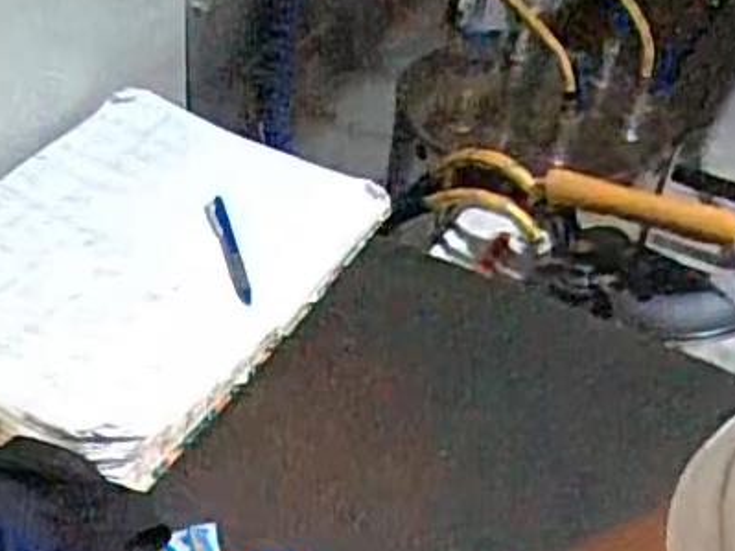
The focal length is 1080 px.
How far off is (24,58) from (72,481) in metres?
0.434

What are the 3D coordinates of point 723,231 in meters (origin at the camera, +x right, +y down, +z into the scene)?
(0.286, -0.036, 0.890)

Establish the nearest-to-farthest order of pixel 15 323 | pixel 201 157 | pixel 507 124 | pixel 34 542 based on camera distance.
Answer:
pixel 34 542
pixel 15 323
pixel 201 157
pixel 507 124

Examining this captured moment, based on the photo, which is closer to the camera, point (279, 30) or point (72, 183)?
point (72, 183)

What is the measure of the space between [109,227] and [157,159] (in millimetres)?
127

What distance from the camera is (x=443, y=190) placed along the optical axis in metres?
1.044

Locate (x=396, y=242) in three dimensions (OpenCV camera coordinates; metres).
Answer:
(0.028, -0.032, 1.045)

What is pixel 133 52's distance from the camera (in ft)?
3.929

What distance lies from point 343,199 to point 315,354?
0.647 feet

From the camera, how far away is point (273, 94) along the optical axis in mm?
1467

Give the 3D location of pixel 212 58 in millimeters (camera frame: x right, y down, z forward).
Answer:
(-190, -268, 1324)

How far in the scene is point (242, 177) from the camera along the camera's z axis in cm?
103.3

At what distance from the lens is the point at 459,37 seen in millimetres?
1488

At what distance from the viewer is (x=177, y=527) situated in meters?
0.702

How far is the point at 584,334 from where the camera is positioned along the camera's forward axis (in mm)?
932

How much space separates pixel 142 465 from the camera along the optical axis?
2.382 ft

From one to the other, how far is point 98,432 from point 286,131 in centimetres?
88.0

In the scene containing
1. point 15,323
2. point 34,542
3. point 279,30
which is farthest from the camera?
point 279,30

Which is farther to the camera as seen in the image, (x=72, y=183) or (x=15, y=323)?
(x=72, y=183)

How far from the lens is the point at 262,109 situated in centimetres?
149.3

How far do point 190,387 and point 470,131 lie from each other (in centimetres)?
98.2

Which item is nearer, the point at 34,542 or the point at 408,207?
the point at 34,542

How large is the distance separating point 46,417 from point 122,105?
16.76 inches
